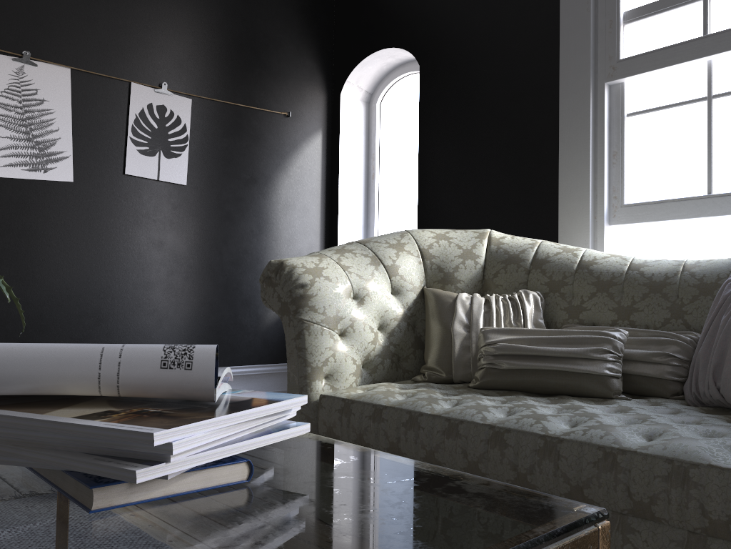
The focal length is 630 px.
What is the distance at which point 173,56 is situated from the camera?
13.4ft

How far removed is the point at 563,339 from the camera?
7.34 ft

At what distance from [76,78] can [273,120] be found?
53.7 inches

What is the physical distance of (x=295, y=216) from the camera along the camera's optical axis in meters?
4.72

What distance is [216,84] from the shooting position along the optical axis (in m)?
4.28

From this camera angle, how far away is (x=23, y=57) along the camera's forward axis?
3.45 meters

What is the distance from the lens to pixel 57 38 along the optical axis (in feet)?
11.8

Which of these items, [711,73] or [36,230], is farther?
[36,230]

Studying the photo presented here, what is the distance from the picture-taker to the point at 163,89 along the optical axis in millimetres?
3995

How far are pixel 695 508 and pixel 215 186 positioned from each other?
356 cm

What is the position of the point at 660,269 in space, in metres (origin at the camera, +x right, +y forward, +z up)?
(1.16, 2.49, 0.07)

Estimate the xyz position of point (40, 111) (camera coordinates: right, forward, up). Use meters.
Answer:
(-1.81, 3.52, 0.98)

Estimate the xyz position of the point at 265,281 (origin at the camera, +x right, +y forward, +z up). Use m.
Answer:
(-0.41, 2.61, 0.02)

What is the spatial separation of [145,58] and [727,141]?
10.8ft

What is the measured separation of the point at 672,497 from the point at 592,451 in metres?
0.21

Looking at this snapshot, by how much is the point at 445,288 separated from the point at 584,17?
1.65 meters

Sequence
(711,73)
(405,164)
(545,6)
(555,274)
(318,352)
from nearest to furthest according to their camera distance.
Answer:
(318,352), (555,274), (711,73), (545,6), (405,164)

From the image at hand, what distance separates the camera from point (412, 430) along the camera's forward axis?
78.9 inches

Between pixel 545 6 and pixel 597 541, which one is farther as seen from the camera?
pixel 545 6

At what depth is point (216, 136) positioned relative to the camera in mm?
4276

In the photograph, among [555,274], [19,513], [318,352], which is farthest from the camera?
[555,274]

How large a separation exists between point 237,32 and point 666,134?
9.47 feet

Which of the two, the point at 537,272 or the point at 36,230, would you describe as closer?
the point at 537,272
